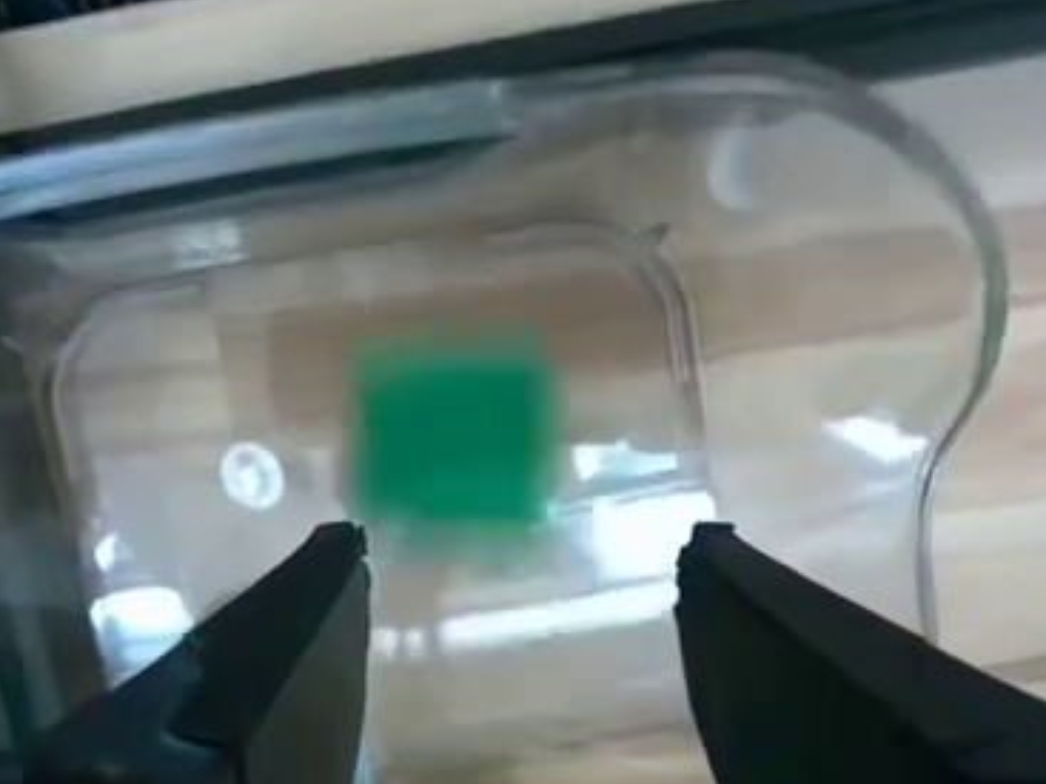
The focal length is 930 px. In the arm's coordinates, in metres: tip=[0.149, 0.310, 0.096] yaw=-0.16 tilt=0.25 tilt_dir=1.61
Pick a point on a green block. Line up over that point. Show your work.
Green block: at (454, 397)
Where the gripper would land: (510, 442)
Offset right in the image ≈ -0.013 m
Offset up in the image ≈ 0.010 m
Image right, in the arm's axes = (cos(yaw), sin(yaw)) = (cos(-0.16), sin(-0.16)) = (0.987, -0.159)
Image up, in the arm's axes = (-sin(yaw), cos(yaw)) = (0.159, 0.987)
Move = offset right · image right + offset up · image up = -0.013 · (0.987, -0.159) + 0.010 · (0.159, 0.987) = (-0.011, 0.012) m
Target = tip + move = (0.149, 0.310) + (-0.011, 0.012) = (0.138, 0.322) m
Distance to move = √((-0.011)² + 0.012²) = 0.016 m
Lined up before moving (within 0.02 m)? 0.016 < 0.02, so yes
